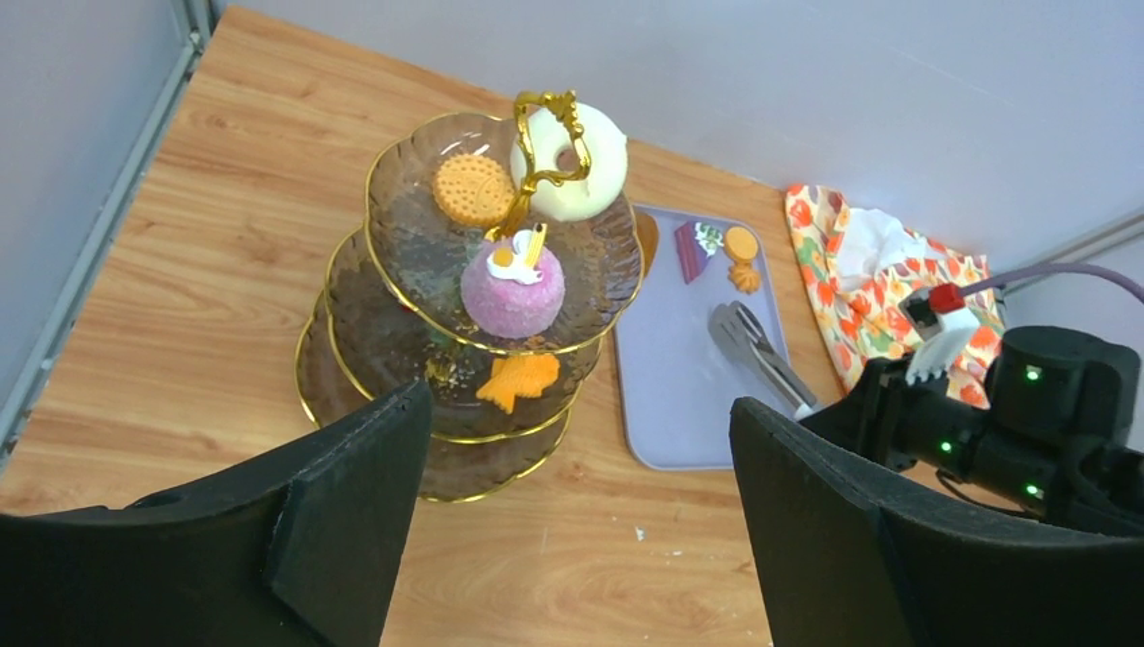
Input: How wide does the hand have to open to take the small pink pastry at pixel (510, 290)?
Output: 0.053 m
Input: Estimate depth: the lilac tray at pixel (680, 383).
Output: 0.618 m
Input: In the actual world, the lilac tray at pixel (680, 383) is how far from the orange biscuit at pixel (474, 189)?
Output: 0.358 m
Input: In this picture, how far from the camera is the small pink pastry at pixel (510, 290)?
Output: 0.296 m
